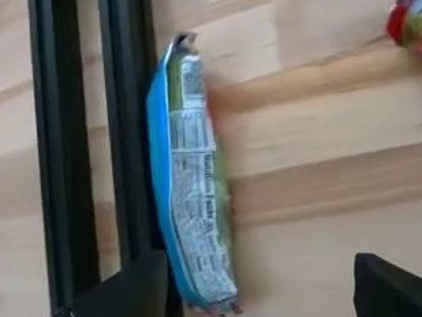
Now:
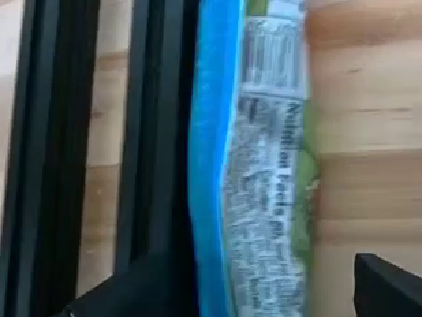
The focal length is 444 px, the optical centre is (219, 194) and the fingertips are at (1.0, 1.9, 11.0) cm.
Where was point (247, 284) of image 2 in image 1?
[194, 260]
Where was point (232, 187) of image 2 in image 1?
[179, 208]
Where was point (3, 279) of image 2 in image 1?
[53, 287]
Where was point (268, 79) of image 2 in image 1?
[190, 144]
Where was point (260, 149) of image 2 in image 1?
[192, 183]
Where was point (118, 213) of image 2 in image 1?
[118, 232]
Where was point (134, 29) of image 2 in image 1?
[109, 113]
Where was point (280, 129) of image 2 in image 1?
[202, 169]
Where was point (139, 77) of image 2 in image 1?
[117, 146]
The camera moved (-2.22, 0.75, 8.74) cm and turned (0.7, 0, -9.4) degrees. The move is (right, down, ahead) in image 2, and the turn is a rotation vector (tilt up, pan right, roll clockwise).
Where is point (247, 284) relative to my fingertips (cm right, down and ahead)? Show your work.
Same point in image 1: (194, 260)
Lens distortion: small
With the camera's turn undone = (194, 260) rotated by (-0.7, 0, 9.4) degrees = (183, 261)
Disparity in x = 183 - 247 = -64 px
Pixels from centre = 183 - 219 = -36 px
Depth = (focal length × move right - pixels from centre × move ahead) / disparity = (444 × (-2.22) - (-36) × 8.74) / (-64) = (-985.68 - (-314.64)) / (-64) = -671.04 / (-64) = 10.5 cm
Right of the camera = (x - centre x) × depth / focal length = (247 - 219) × 10.5 / 444 = 0.7 cm
Down from the camera = (y - centre y) × depth / focal length = (284 - 194) × 10.5 / 444 = 2.1 cm
Offset = (right, down, depth) - fingertips = (0.7, 2.1, 10.5) - (1.0, 1.9, 11.0) = (-0.3, 0.2, -0.5) cm
Between the fingers? yes
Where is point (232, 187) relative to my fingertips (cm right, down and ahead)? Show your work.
Same point in image 1: (179, 208)
Lens distortion: small
With the camera's turn undone = (179, 208) rotated by (-0.7, 0, 9.4) degrees = (177, 207)
Disparity in x = 177 - 232 = -55 px
Pixels from centre = 177 - 219 = -42 px
Depth = (focal length × move right - pixels from centre × move ahead) / disparity = (444 × (-2.22) - (-42) × 8.74) / (-55) = (-985.68 - (-367.08)) / (-55) = -618.6 / (-55) = 11.2 cm
Right of the camera = (x - centre x) × depth / focal length = (232 - 219) × 11.2 / 444 = 0.3 cm
Down from the camera = (y - centre y) × depth / focal length = (187 - 194) × 11.2 / 444 = -0.2 cm
Offset = (right, down, depth) - fingertips = (0.3, -0.2, 11.2) - (1.0, 1.9, 11.0) = (-0.7, -2.1, 0.2) cm
Between the fingers? no
